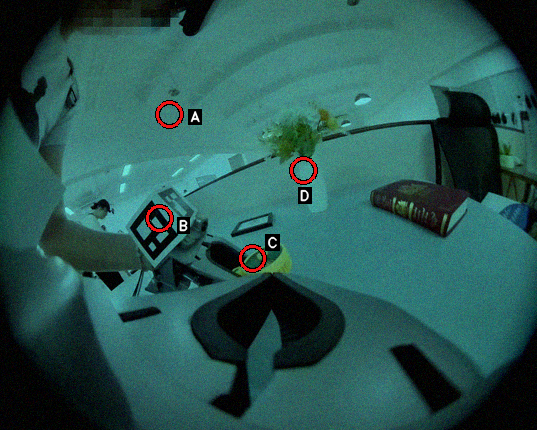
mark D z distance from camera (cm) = 37.2
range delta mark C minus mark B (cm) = 8.8
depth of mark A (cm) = 215.4
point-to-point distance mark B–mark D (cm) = 36.6
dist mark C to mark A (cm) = 403.1
